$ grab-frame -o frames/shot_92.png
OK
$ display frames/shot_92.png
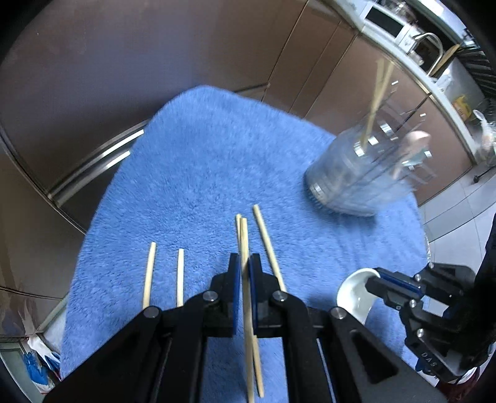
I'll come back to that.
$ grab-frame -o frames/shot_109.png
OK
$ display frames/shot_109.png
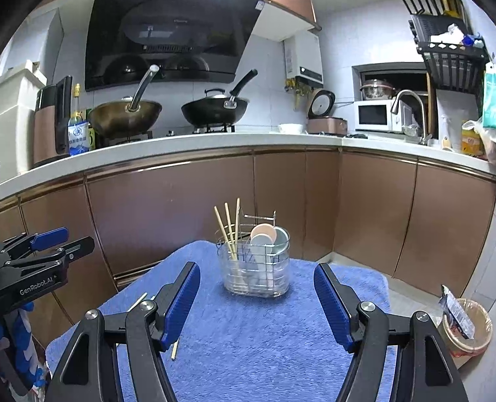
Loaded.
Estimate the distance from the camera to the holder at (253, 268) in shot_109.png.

approximately 36.3 cm

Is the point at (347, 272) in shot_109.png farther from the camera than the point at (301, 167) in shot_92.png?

yes

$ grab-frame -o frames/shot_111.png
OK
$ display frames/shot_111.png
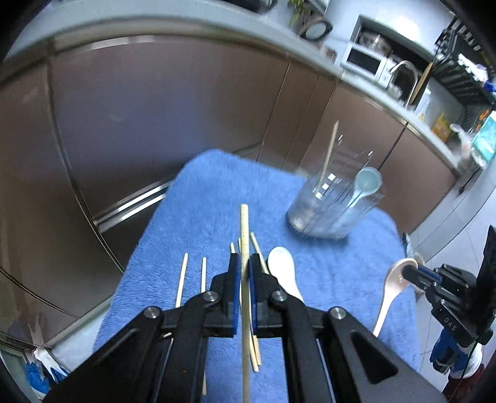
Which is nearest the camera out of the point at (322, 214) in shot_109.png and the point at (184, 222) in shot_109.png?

the point at (184, 222) in shot_109.png

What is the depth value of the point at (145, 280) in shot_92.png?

approximately 13.8 cm

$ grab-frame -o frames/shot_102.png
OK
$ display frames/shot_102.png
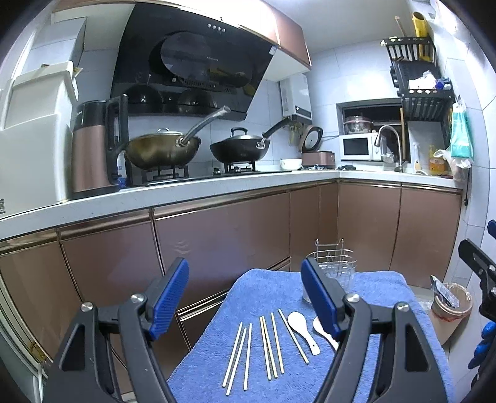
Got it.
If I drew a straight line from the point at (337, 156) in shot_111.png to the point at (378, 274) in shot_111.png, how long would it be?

approximately 25.9 cm

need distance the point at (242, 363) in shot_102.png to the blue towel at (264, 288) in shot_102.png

approximately 28.2 cm

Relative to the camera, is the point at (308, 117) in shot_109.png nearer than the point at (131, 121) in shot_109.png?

no

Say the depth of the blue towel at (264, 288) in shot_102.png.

approximately 55.6 cm

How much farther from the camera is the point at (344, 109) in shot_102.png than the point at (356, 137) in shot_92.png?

145.2 cm

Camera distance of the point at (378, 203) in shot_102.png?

approximately 98.0 cm

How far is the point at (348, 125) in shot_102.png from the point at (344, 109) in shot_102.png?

approximately 31.1 cm

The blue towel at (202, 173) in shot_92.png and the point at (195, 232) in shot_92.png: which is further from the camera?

the blue towel at (202, 173) in shot_92.png

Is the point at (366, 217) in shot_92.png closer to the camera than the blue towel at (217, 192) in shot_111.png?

yes

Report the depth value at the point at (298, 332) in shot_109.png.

approximately 28.6 cm

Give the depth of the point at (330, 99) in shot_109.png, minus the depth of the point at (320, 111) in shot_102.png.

-22.2 cm

